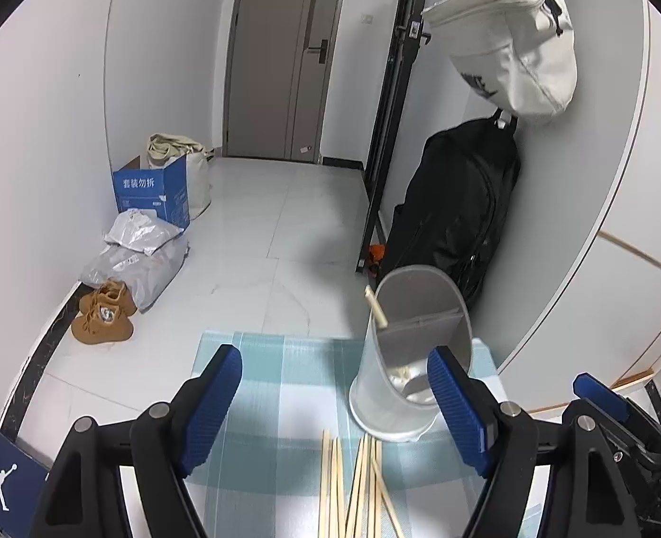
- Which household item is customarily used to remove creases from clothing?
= A clothes iron
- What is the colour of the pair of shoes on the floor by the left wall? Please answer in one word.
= Brown
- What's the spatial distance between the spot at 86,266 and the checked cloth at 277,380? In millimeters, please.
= 1043
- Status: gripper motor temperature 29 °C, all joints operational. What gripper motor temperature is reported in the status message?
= The reported gripper motor temperature is 29 °C.
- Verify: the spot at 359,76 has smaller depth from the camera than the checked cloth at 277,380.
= no
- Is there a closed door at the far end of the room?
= Yes, there is a closed door at the far end of the room.
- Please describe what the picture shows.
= The picture shows black robotic grippers with blue pads above a checked cloth holding several thin wooden sticks and a tilted container, with bags, shoes and a door in the hallway beyond.
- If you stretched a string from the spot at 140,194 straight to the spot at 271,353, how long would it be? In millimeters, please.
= 1079
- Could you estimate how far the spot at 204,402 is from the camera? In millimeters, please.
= 76
